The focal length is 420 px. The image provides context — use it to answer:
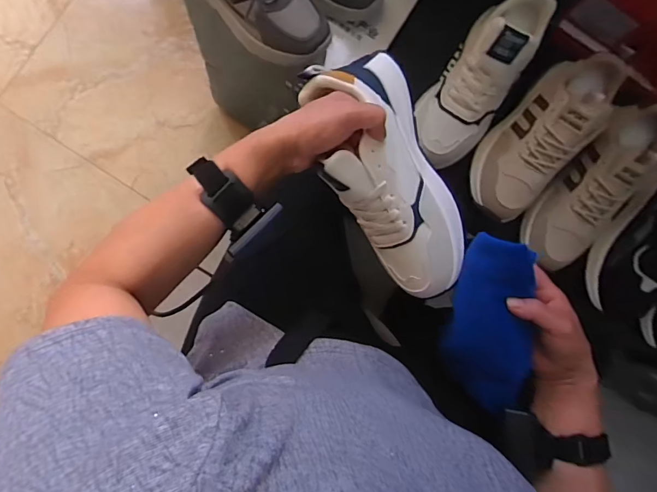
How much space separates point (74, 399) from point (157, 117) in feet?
3.326

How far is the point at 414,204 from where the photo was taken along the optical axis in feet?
1.396

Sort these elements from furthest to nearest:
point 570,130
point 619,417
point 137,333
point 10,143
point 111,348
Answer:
1. point 619,417
2. point 10,143
3. point 570,130
4. point 137,333
5. point 111,348

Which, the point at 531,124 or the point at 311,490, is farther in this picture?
the point at 531,124

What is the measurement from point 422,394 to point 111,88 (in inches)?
41.12

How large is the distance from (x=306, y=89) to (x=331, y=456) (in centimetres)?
34.0

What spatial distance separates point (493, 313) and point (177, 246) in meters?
0.316

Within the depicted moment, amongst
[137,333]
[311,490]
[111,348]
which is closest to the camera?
[311,490]

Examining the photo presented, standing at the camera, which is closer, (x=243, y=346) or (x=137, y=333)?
(x=137, y=333)

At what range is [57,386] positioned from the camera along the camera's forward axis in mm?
198

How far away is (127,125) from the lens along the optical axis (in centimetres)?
104.1

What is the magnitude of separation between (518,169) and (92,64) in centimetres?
104.7

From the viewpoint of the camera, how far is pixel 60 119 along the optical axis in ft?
3.294

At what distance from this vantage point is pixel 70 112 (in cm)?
101.0

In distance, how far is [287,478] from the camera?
0.190 metres

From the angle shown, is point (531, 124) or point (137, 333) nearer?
point (137, 333)

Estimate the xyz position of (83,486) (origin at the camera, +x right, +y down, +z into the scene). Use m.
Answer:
(-0.086, 0.084, 0.140)

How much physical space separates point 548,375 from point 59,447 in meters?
0.441

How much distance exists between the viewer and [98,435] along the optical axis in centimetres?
16.6

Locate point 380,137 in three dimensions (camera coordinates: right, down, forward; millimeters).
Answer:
(48, -103, 397)

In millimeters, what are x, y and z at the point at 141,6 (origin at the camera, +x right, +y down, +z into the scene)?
(-493, -629, 1061)

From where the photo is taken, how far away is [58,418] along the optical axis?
0.573 feet

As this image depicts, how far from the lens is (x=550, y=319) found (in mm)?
415
